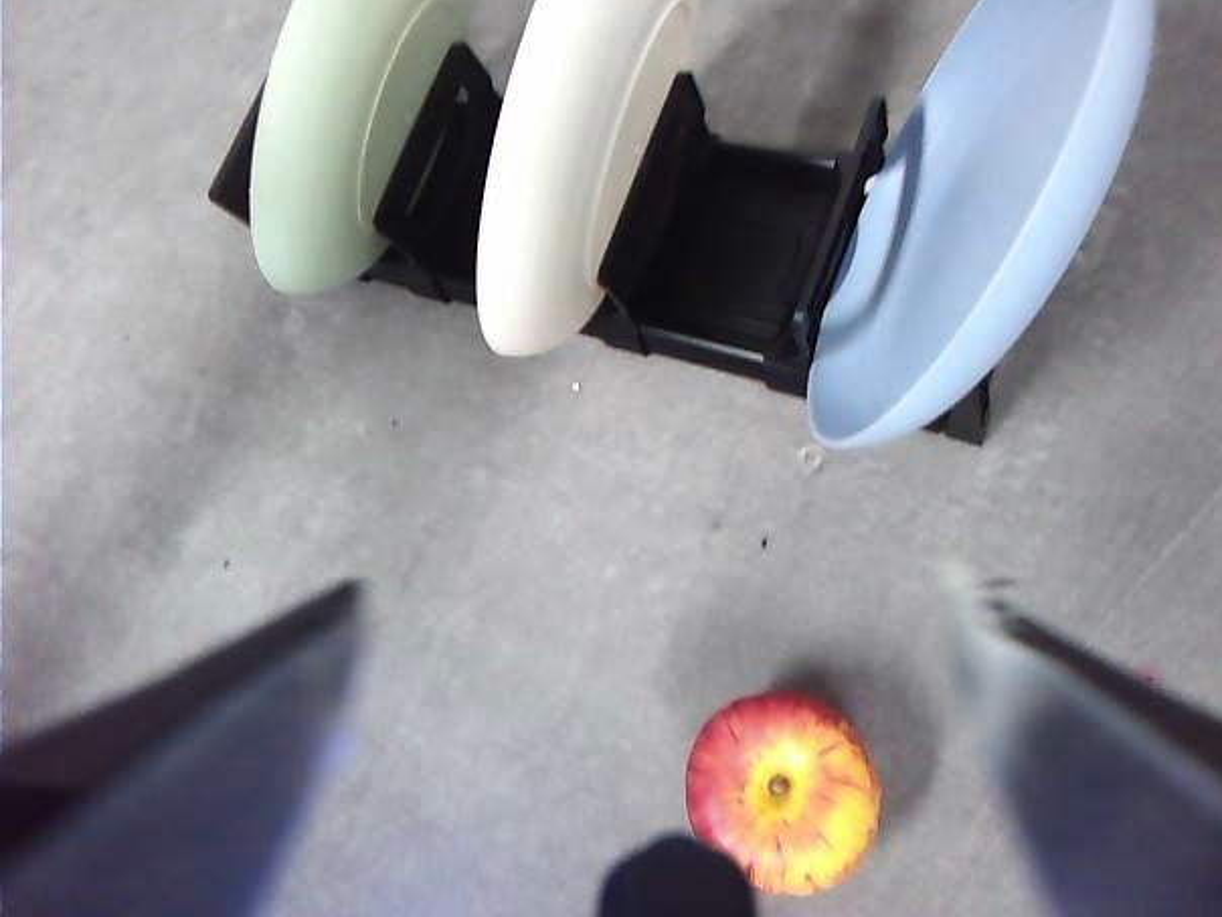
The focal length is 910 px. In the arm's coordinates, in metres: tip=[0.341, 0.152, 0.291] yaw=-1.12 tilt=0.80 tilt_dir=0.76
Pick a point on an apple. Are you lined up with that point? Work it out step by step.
Apple: at (783, 790)
Going straight down, the gripper lands at: (839, 721)
Offset right in the image: about -0.020 m
Offset up in the image: about -0.024 m
Image right, in the arm's axes = (cos(yaw), sin(yaw)) = (cos(-1.12), sin(-1.12)) = (0.436, -0.900)
Image up, in the arm's axes = (-sin(yaw), cos(yaw)) = (0.900, 0.436)
Move = offset right * image right + offset up * image up = -0.020 * (0.436, -0.900) + (-0.024) * (0.900, 0.436) = (-0.030, 0.008) m
New position = tip + move = (0.341, 0.152) + (-0.030, 0.008) = (0.311, 0.160) m
Distance to move = sqrt((-0.030)^2 + 0.008^2) = 0.031 m
Lined up (within 0.02 m)? 0.031 >= 0.02, so no
